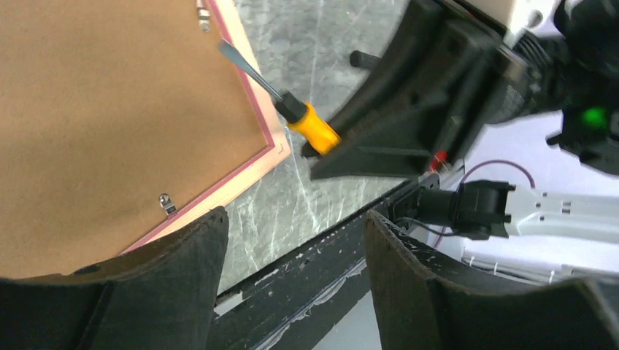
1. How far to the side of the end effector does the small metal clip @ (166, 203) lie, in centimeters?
left: 9.5
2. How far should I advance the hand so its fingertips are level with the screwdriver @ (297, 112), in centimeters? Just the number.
6.1
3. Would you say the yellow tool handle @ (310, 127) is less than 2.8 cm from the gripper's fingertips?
no
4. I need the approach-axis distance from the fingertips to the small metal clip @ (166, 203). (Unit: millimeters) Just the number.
44
